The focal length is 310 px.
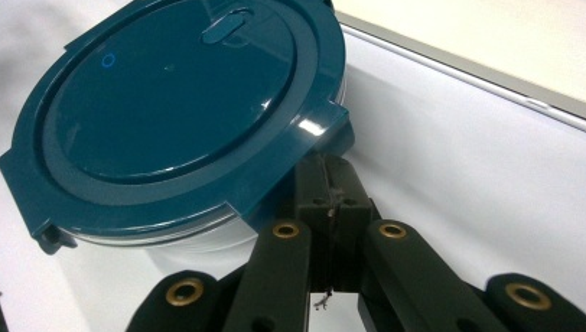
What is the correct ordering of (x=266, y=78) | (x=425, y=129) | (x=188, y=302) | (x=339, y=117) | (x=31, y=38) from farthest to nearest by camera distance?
(x=31, y=38)
(x=425, y=129)
(x=266, y=78)
(x=339, y=117)
(x=188, y=302)

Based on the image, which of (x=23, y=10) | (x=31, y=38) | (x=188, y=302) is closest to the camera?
(x=188, y=302)

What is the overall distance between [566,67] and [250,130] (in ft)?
0.562

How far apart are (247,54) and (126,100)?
0.180 ft

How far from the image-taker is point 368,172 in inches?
6.60

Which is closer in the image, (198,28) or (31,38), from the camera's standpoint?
(198,28)

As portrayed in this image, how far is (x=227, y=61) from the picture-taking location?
0.434 feet

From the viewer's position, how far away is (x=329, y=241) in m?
0.076

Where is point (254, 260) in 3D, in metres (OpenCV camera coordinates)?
(-0.008, 0.019, 0.062)

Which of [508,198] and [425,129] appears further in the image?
[425,129]

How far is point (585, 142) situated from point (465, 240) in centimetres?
8.1

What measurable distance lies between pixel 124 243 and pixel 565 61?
0.724ft

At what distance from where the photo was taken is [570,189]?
14.4 centimetres

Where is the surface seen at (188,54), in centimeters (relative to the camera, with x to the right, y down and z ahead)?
(-4.8, -5.1, 14.3)

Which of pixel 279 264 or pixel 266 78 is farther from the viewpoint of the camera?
pixel 266 78

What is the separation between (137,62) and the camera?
0.149 metres

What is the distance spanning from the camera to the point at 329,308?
13.5 centimetres

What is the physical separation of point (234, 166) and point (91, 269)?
0.420 feet

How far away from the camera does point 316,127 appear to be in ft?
0.318

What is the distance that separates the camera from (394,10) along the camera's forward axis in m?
0.214

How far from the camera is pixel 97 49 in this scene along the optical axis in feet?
0.540

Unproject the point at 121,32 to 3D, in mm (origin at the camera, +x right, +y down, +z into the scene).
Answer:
(-93, -73, 169)

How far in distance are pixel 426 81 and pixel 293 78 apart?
0.373ft
